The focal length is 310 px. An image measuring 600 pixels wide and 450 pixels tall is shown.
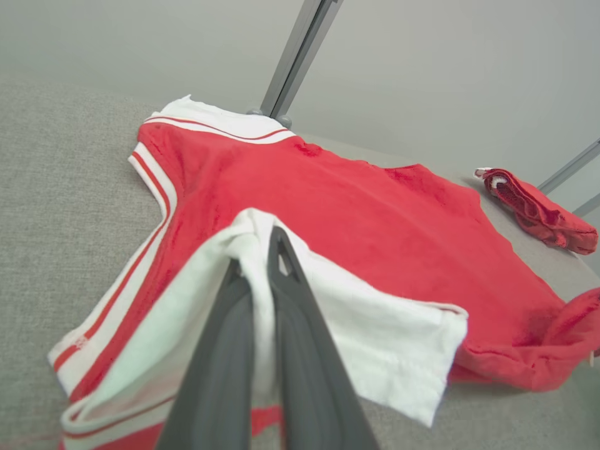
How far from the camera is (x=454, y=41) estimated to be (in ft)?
2.13

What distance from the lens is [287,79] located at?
2.044ft

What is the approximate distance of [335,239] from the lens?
248mm

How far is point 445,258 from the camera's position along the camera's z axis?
297mm

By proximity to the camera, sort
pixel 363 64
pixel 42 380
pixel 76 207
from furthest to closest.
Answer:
pixel 363 64 > pixel 76 207 > pixel 42 380

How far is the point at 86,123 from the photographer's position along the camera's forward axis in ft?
0.76

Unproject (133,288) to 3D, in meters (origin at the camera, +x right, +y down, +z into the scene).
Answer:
(-0.085, 0.032, 0.149)

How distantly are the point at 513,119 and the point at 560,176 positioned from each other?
483 mm

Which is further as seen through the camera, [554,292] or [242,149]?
[554,292]

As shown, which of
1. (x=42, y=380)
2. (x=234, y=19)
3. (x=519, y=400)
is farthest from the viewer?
(x=234, y=19)

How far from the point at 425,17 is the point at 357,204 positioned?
52.0 centimetres

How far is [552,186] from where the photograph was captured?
1.22m

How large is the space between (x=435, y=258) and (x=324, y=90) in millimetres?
495

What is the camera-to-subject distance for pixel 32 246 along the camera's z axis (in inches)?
5.84

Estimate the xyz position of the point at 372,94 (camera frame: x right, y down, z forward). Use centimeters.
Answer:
(16.6, -29.9, 70.2)

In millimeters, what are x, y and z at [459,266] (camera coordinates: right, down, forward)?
(147, 38, 297)

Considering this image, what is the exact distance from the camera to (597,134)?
3.446ft

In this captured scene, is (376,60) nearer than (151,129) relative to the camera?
No

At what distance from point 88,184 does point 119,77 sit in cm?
44.3

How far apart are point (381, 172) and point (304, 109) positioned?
1.254ft

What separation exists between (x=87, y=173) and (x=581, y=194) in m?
1.52

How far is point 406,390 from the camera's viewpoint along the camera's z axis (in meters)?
0.12

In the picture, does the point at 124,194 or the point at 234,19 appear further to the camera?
the point at 234,19
